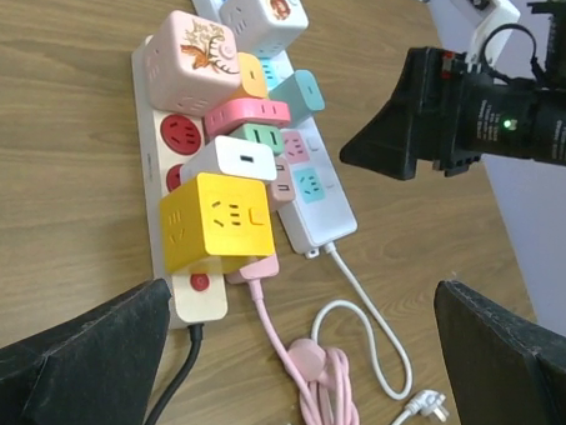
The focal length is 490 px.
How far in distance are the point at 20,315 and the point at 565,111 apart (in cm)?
39.2

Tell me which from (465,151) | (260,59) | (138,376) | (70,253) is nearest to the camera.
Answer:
(138,376)

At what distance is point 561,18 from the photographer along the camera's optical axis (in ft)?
1.000

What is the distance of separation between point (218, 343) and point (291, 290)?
9.8 centimetres

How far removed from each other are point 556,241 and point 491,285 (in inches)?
6.71

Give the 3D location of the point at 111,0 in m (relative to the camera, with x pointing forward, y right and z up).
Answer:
(0.454, -0.152, 0.188)

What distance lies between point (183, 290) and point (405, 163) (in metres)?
0.198

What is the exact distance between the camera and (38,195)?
356mm

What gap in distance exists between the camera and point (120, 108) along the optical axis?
0.423m

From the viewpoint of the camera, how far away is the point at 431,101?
371mm

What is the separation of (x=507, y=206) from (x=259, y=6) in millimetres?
614

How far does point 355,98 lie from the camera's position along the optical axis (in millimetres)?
656

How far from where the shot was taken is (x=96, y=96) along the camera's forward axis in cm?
41.2

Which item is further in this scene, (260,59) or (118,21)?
(260,59)

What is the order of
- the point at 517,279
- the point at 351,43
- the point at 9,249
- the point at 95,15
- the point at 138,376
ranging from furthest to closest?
the point at 517,279, the point at 351,43, the point at 95,15, the point at 9,249, the point at 138,376

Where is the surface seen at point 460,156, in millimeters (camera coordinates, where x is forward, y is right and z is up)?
(398, 147, 46)

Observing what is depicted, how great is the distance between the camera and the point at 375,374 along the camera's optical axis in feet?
1.667

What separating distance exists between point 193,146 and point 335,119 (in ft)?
0.807

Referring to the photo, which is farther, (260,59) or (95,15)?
(260,59)

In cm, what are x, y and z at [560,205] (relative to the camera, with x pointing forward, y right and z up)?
(79.1, 46.9, 1.2)

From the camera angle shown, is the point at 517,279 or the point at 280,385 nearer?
the point at 280,385

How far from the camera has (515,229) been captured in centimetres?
84.5

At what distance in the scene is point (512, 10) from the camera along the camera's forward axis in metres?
0.368
